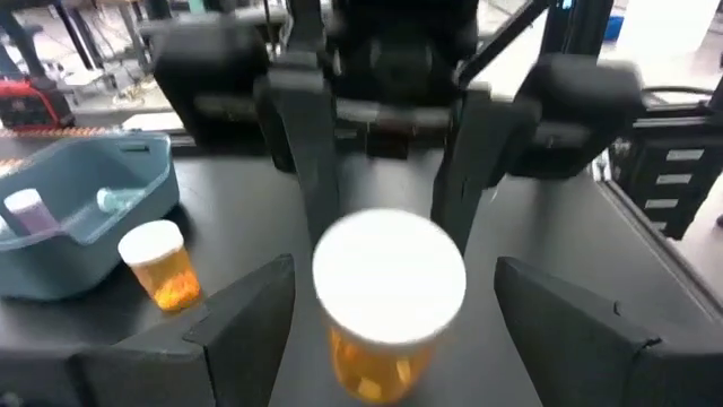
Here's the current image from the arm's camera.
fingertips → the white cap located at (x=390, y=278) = 0.7 cm.
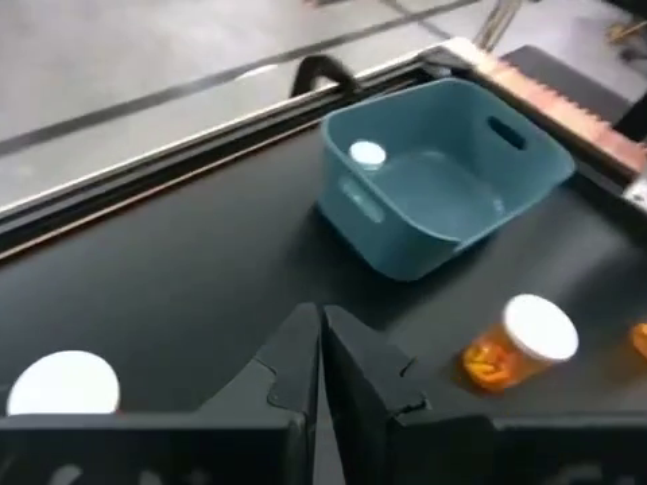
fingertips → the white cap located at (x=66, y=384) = 15.0 cm.
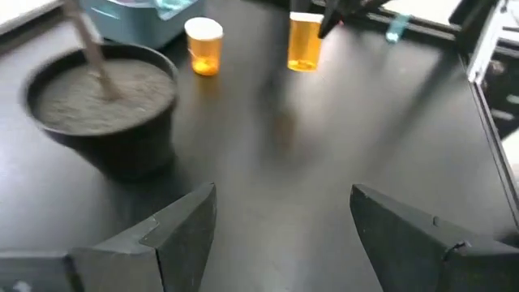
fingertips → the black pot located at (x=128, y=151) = 17.2 cm.
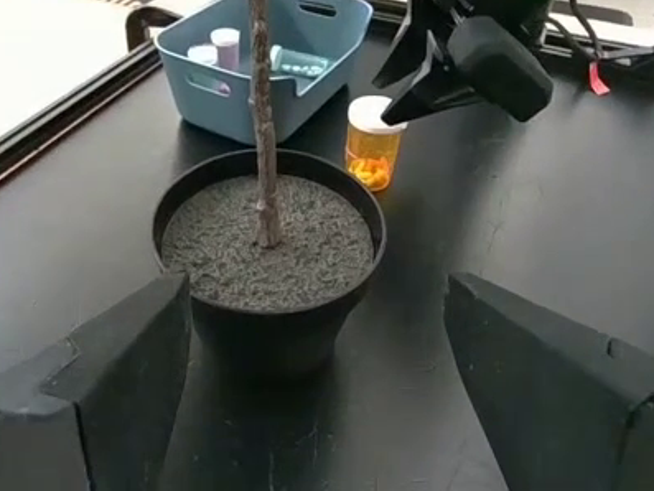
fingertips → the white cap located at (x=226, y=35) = 44.5 cm.
